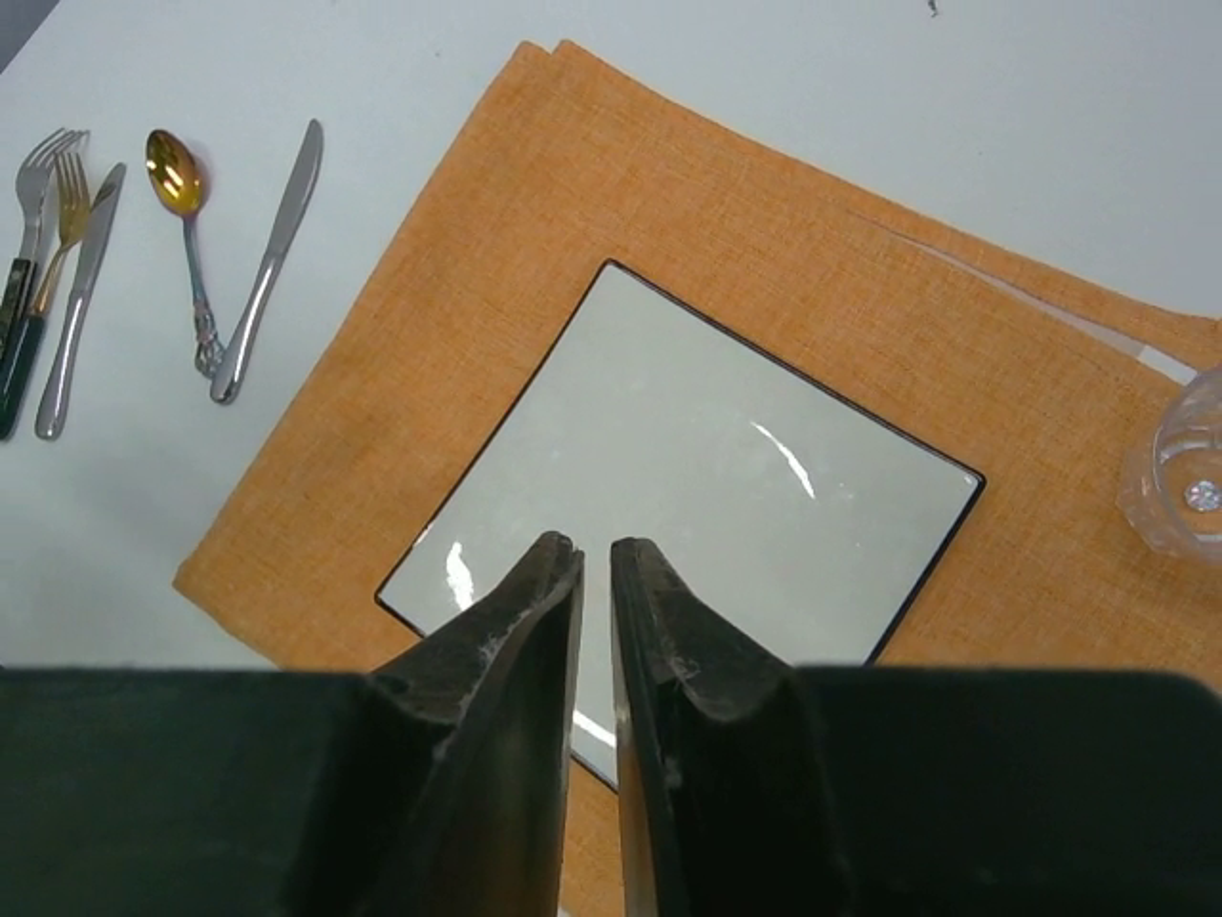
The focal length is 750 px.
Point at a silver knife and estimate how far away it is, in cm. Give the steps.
Position in the image: (231, 371)
Edges: (219, 403), (322, 129)
Span in the image = √((322 − 219)² + (403 − 129)²) = 293 px
Actual span ≈ 18.5 cm
Distance from the camera = focal length × actual span / span in the image = 750 × 18.5 / 293 = 47.4 cm
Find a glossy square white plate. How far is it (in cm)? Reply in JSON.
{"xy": [799, 514], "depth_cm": 36.4}
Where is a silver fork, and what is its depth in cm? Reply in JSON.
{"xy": [35, 170], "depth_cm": 49.0}
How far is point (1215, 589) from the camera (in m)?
0.324
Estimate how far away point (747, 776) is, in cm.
3.7
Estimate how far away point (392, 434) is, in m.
0.417
